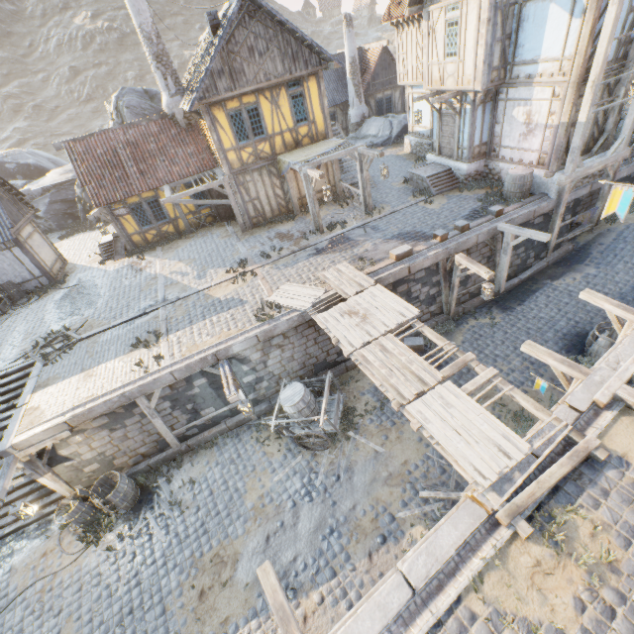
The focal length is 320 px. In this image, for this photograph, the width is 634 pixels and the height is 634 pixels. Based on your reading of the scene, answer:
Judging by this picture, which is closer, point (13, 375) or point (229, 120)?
point (13, 375)

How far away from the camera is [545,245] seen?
46.3 feet

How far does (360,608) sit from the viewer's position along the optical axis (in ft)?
15.7

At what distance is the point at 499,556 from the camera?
4.97 m

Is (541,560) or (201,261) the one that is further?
(201,261)

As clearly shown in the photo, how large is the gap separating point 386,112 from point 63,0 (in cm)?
10467

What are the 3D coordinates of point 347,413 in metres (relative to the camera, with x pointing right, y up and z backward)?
(1.06, -3.39, -11.12)

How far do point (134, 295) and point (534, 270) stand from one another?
18.1m

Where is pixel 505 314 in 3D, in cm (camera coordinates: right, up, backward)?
(787, 10, -1322)

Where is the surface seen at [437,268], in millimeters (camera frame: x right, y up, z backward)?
(4722, 1885, -12438)

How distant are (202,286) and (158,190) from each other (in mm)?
7761

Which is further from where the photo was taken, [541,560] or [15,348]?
[15,348]

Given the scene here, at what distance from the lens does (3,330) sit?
14.6 metres

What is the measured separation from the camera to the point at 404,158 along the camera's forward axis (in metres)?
21.1

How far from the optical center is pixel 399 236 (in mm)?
13391

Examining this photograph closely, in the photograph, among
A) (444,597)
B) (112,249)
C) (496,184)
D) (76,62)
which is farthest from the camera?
(76,62)

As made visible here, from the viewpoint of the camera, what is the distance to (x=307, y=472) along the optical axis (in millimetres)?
9984

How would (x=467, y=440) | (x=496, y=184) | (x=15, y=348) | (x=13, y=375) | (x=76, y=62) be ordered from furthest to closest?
(x=76, y=62) → (x=496, y=184) → (x=15, y=348) → (x=13, y=375) → (x=467, y=440)

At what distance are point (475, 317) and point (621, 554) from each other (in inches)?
380

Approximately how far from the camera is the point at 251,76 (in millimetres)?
13641

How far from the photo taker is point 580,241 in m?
14.7

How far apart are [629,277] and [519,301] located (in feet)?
13.2

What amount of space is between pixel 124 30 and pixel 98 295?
9281 centimetres
